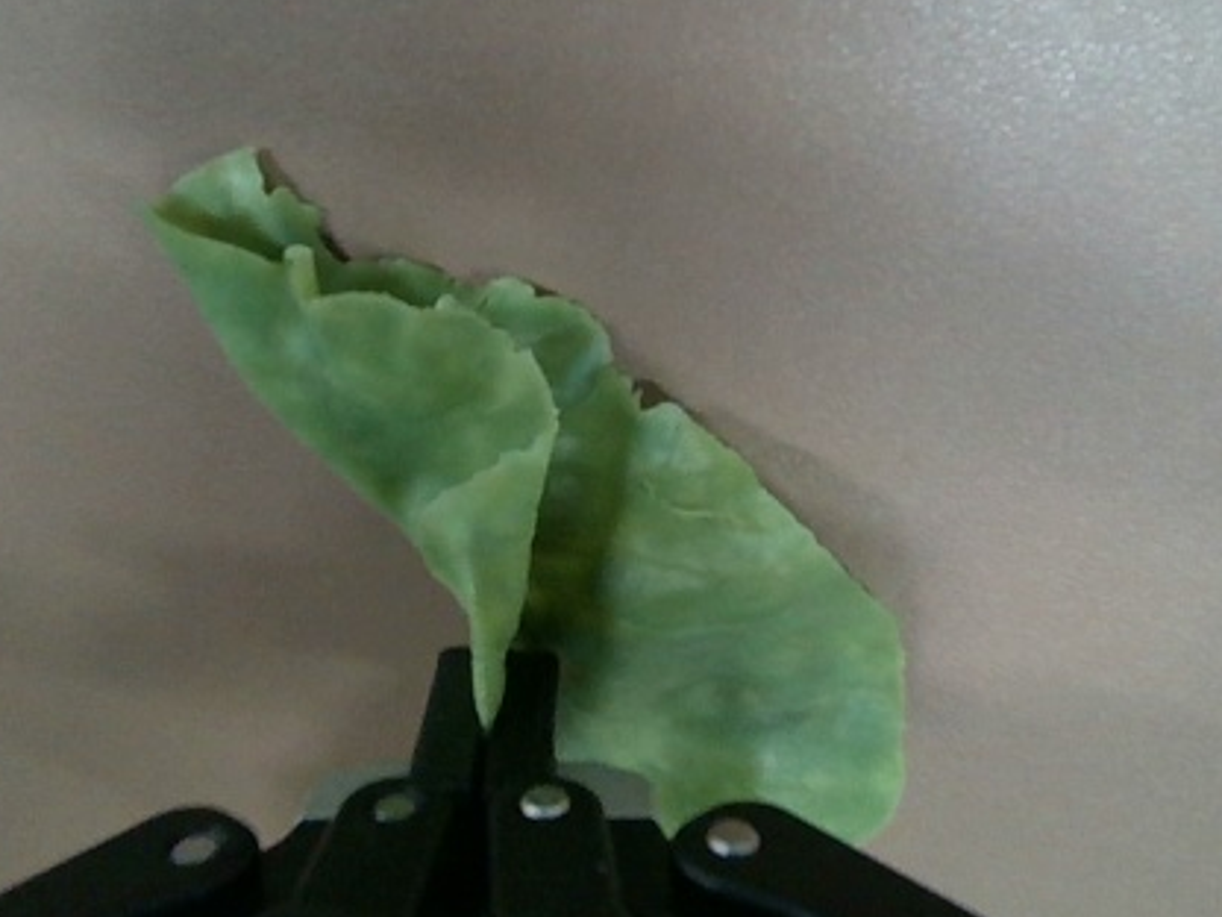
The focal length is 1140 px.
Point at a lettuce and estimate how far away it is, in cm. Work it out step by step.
Position in the image: (597, 530)
Edges: (212, 162), (848, 838)
Span in pixels = √((848 − 212)² + (838 − 162)²) = 928 px
Real span ≈ 13.1 cm
Distance from the camera = focal length × real span / span in pixels = 1140 × 13.1 / 928 = 16.1 cm
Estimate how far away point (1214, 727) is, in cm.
16.2
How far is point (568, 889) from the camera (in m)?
0.098
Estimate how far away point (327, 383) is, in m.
0.153
